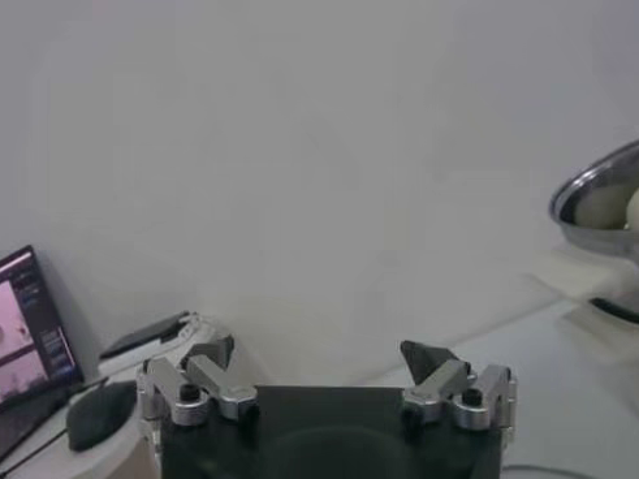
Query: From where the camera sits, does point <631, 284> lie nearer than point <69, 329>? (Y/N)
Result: Y
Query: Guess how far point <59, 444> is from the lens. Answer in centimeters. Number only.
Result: 46.9
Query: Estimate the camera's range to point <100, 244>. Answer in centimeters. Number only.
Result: 70.0
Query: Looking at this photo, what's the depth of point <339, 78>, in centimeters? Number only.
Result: 61.8
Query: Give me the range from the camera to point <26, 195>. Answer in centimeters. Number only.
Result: 69.6
